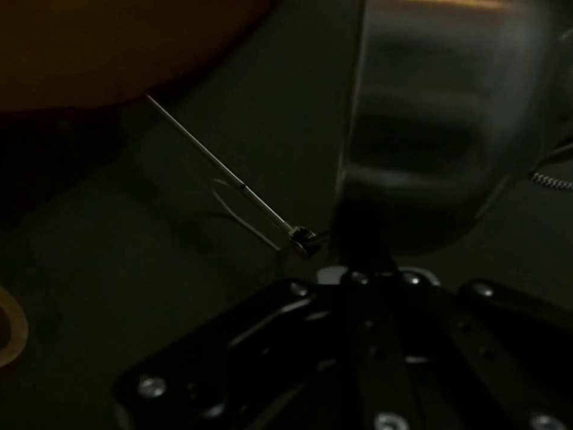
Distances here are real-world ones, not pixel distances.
Q1. Now find how far the spot at pixel (x=227, y=80) is from the spot at pixel (x=71, y=195). Roughly is fine.
A1. 47 cm

Q2. Check whether the distance from the camera to the joint at pixel (x=304, y=239) is below 200 cm. (Y/N)
Don't guess: give "unknown" if it isn't shown.
A2. Y

Q3. Distance of the spot at pixel (x=32, y=189) relative to the spot at pixel (x=56, y=396)? Roughly is fine.
A3. 50 cm

Q4. At what distance from the camera does the thin lamp rod appear? Roughly is fine. Don't guess: give "unknown" if it isn't shown.
A4. 86 cm

